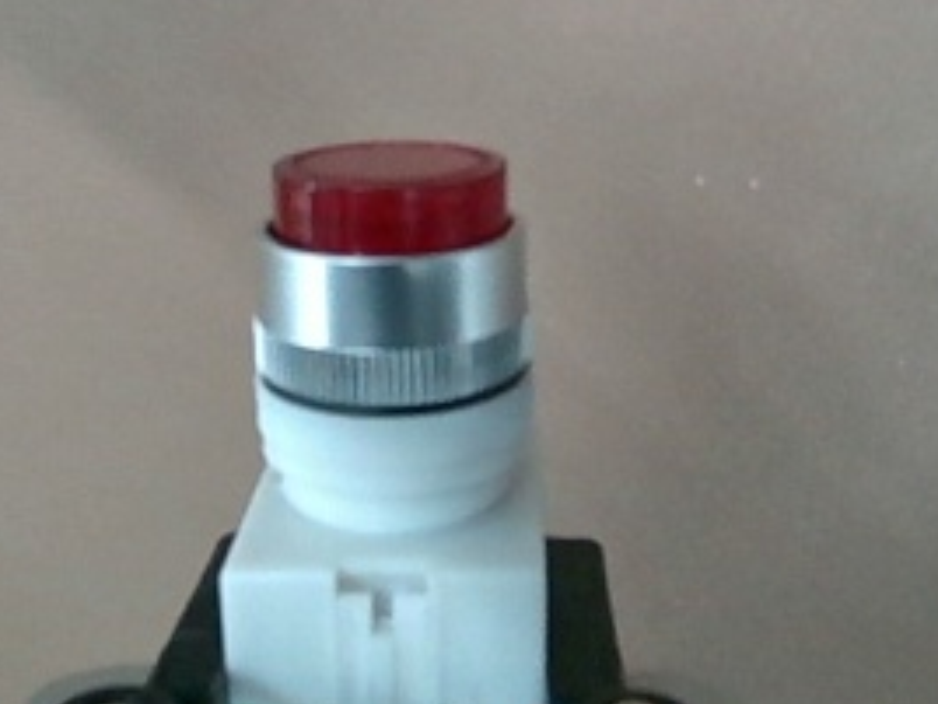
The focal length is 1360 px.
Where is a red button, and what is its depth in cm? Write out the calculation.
Position in the image: (358, 197)
Opposite edges: (278, 197), (505, 197)
Apparent span = 505 − 278 = 227 px
Actual span ≈ 2.3 cm
Depth = focal length × actual span ÷ apparent span = 1360 × 2.3 ÷ 227 = 13.8 cm
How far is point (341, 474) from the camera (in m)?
0.131
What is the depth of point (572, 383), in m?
0.261
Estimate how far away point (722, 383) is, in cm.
25.7
